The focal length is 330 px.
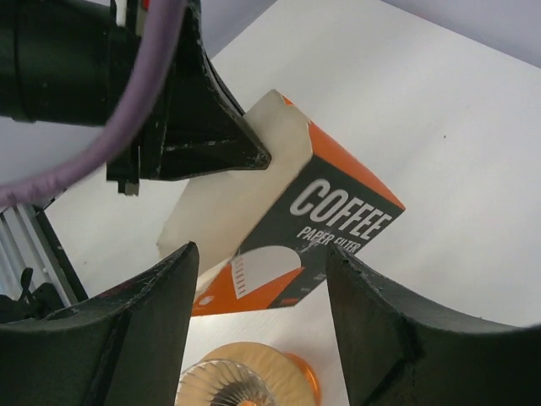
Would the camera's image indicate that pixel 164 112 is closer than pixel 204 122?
Yes

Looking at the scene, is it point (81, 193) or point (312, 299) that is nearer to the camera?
point (312, 299)

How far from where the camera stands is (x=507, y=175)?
0.413 metres

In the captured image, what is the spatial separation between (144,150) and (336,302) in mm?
116

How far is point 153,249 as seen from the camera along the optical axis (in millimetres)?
513

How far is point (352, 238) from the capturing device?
0.811 ft

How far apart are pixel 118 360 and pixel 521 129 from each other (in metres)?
0.528

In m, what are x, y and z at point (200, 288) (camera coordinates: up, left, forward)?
(-0.051, 0.043, 0.206)

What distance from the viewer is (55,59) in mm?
129

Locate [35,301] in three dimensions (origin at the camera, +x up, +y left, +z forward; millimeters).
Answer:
(-151, 371, 516)

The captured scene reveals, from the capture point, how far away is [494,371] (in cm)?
4.6

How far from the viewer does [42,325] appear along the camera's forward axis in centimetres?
6.0

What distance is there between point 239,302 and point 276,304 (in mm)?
44

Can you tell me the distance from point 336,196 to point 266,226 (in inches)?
1.88

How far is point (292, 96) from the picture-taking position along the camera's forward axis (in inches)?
21.79

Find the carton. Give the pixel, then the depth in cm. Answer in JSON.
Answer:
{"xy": [338, 212], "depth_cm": 22.0}

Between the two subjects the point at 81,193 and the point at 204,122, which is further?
the point at 81,193

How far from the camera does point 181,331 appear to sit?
4.63 inches
